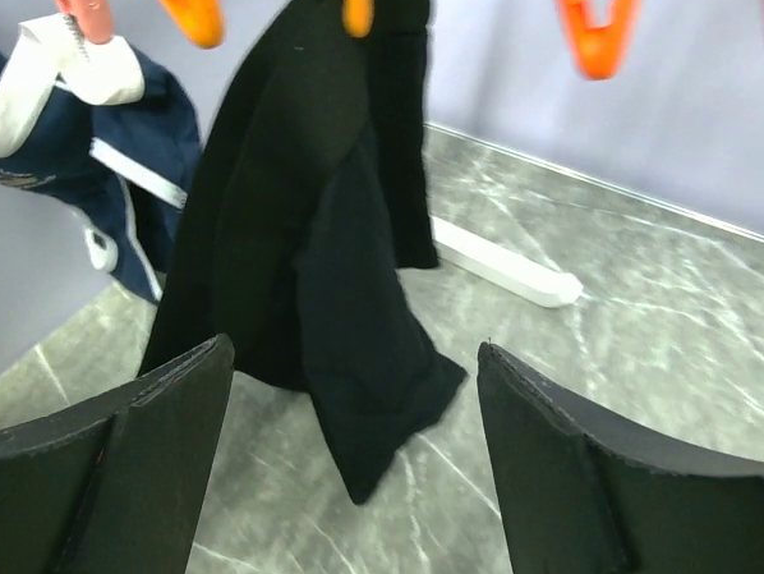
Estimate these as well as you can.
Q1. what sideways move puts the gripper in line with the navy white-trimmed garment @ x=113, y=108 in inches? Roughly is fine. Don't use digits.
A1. five inches to the left

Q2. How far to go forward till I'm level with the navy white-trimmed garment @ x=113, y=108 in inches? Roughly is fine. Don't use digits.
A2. five inches

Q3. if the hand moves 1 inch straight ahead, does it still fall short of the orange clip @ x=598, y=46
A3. yes

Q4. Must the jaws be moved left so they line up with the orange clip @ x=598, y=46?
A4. no

